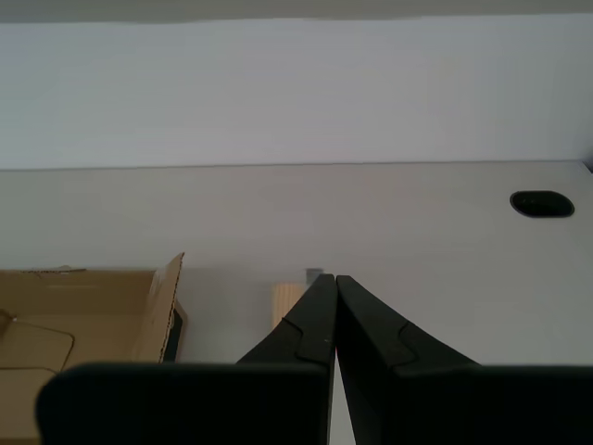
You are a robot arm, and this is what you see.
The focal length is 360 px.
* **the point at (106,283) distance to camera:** 16 in
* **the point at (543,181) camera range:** 25 in
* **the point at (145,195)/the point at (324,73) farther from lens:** the point at (145,195)
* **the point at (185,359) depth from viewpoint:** 17 in
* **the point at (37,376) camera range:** 16 in
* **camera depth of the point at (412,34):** 19 in
